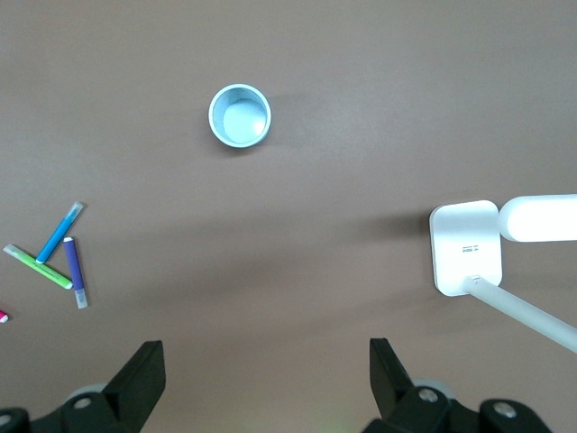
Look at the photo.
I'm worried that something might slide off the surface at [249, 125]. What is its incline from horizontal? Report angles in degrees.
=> 2
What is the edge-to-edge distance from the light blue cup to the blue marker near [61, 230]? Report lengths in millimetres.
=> 280
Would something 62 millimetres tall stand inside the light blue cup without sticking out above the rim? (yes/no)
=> Yes.
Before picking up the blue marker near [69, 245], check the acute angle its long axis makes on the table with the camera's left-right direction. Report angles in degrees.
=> 84
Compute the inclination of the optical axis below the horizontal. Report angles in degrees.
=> 82
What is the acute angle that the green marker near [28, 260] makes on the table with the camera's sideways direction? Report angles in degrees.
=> 34
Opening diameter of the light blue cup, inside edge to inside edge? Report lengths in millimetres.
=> 83
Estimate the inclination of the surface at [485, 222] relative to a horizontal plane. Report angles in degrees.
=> 3
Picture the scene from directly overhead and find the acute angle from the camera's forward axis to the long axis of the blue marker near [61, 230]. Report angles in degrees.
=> 38
